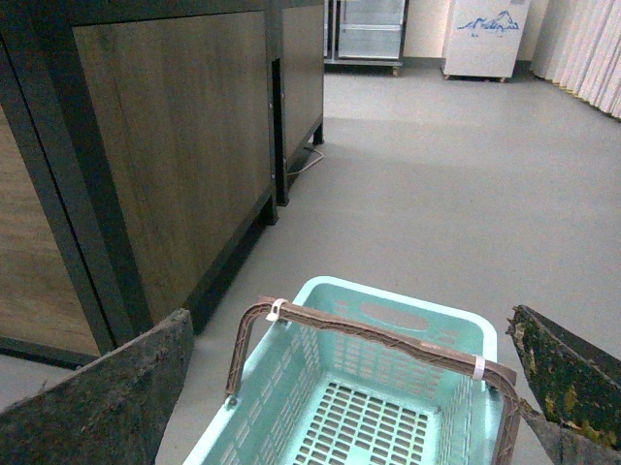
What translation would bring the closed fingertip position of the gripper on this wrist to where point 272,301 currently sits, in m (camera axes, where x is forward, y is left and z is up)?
(0.313, 0.049, -0.047)

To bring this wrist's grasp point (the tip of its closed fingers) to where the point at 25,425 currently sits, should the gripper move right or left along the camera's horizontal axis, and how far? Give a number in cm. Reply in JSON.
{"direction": "left", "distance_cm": 5.3}

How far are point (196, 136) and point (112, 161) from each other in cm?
20.6

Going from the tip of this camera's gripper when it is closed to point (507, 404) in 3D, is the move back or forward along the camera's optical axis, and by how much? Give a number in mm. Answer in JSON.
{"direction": "forward", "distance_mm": 239}

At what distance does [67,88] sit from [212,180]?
0.345m

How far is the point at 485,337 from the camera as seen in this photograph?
515mm

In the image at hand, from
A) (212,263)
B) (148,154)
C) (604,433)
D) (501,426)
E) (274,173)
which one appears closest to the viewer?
(604,433)

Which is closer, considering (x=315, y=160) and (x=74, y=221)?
(x=74, y=221)

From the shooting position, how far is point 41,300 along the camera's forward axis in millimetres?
579

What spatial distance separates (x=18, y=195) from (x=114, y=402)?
53.1 cm

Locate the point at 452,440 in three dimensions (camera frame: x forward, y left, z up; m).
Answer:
(0.503, -0.187, -0.265)

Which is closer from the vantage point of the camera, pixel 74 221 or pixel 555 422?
pixel 555 422

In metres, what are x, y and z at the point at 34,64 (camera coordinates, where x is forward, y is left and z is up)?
(0.377, 0.270, 0.171)

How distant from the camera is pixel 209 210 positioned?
73.9 cm

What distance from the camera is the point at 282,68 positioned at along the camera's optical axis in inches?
41.52

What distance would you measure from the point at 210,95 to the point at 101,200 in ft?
1.027

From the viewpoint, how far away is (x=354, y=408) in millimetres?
636

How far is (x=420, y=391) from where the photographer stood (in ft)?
2.058

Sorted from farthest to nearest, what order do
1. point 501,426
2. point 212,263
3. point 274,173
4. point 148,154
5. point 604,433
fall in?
point 274,173 → point 212,263 → point 148,154 → point 501,426 → point 604,433

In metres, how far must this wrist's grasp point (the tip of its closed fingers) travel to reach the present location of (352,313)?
0.536

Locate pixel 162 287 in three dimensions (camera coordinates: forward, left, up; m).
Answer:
(0.610, 0.232, -0.078)

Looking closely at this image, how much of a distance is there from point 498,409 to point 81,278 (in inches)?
21.37

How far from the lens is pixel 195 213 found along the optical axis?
686mm

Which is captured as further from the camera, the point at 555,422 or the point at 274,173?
the point at 274,173

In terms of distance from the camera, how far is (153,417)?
0.081 metres

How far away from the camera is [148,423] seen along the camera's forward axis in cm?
7.9

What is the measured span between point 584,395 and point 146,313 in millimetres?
591
